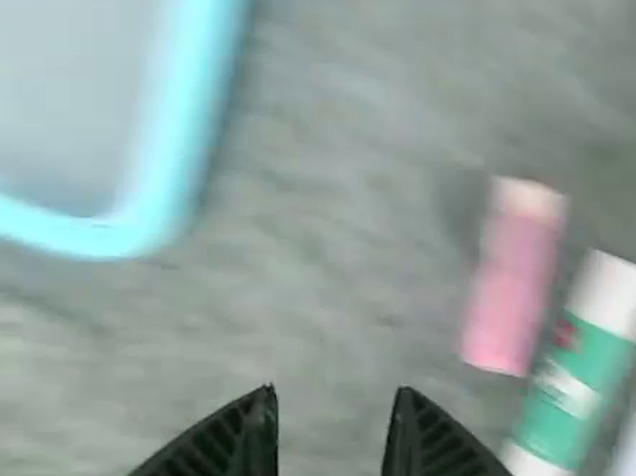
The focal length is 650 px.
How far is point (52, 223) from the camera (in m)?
0.19
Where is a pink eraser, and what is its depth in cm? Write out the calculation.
Position in the image: (512, 273)
Edge pixels: (493, 372), (532, 182)
Size in pixels = sqrt((532 - 493)^2 + (372 - 182)^2) = 194 px
True size ≈ 6.1 cm
Distance = focal length * true size / size in pixels = 650 * 6.1 / 194 = 20.4 cm
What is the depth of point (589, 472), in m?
0.24
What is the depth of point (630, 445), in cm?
23.6
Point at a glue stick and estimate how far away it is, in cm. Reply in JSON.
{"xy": [582, 373], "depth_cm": 21.1}
